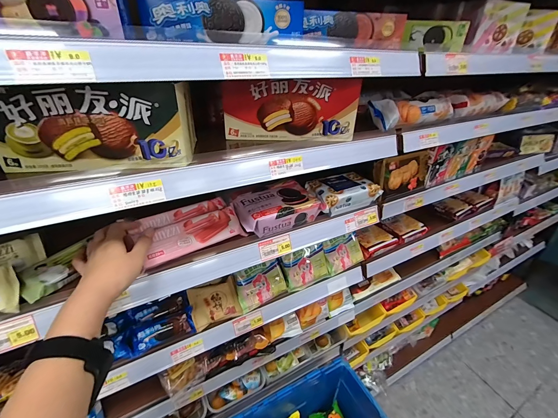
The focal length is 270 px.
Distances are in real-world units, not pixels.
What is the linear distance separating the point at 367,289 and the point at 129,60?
851 millimetres

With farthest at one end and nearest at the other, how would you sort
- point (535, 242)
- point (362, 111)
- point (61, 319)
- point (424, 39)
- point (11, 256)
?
point (535, 242)
point (362, 111)
point (424, 39)
point (11, 256)
point (61, 319)

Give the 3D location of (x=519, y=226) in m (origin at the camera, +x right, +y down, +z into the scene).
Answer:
(1.282, 0.095, 1.442)

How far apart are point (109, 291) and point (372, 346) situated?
111.2cm

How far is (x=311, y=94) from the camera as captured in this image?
47.6cm

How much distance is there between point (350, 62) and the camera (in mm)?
426

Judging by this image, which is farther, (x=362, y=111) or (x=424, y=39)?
(x=362, y=111)

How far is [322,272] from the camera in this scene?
71.8cm

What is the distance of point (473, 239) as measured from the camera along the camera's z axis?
1.119 meters

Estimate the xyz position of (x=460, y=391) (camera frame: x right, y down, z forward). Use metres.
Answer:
(0.972, 0.978, 1.448)

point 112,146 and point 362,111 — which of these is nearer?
point 112,146

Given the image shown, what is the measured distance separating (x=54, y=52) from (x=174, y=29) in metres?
0.145

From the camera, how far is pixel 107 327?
53.7 cm

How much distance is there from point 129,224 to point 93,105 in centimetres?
20.5

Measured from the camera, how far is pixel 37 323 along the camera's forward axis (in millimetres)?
377

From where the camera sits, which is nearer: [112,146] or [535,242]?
[112,146]

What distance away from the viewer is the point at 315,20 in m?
0.444

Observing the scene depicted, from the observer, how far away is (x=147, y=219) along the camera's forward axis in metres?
0.496

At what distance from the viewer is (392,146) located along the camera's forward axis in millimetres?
573

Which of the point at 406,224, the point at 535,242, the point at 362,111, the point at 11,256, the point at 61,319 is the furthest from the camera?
the point at 535,242

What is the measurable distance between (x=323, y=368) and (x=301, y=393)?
0.122m

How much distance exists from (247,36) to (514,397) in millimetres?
2062

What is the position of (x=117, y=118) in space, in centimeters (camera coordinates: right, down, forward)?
(-20.2, -11.4, 33.9)
